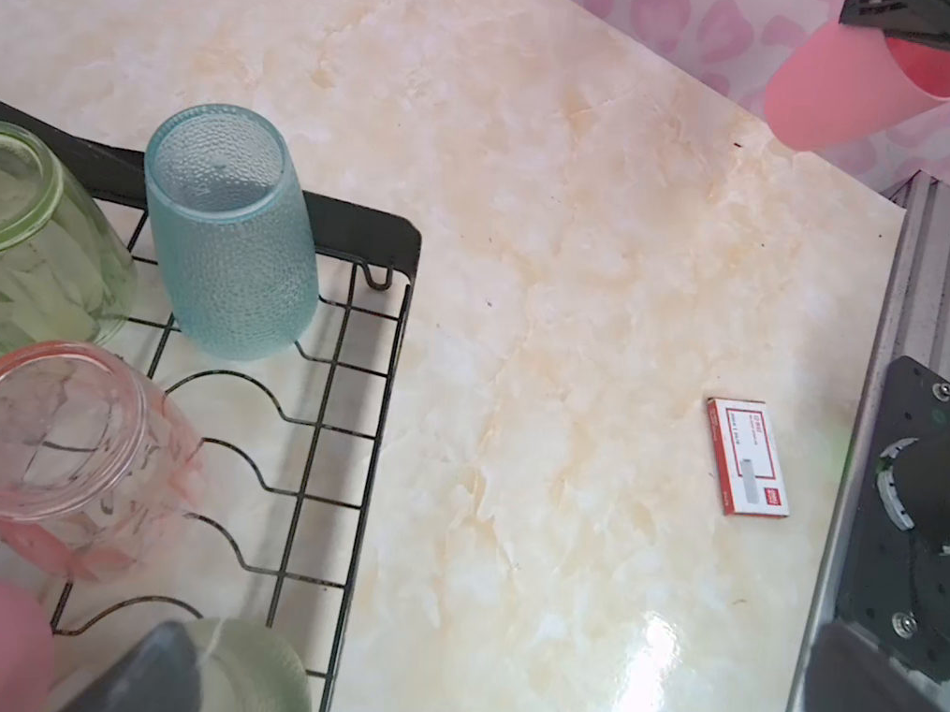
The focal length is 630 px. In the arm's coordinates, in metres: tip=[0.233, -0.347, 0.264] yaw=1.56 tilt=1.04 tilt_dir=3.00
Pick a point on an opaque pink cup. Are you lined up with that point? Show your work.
Opaque pink cup: pixel (843, 88)
Going straight down, the gripper lands at: (382, 698)
Offset right in the image ≈ 0.237 m
Offset up in the image ≈ 0.292 m
Image right, in the arm's axes = (cos(yaw), sin(yaw)) = (cos(1.56), sin(1.56)) = (0.011, 1.000)
Image up, in the arm's axes = (-sin(yaw), cos(yaw)) = (-1.000, 0.011)
Move = offset right · image right + offset up · image up = 0.237 · (0.011, 1.000) + 0.292 · (-1.000, 0.011) = (-0.289, 0.240) m
New position = tip + move = (0.233, -0.347) + (-0.289, 0.240) = (-0.056, -0.107) m
Length of the move = √((-0.289)² + 0.240²) = 0.376 m
Lined up (within 0.02 m)? 0.376 ≥ 0.02, so no
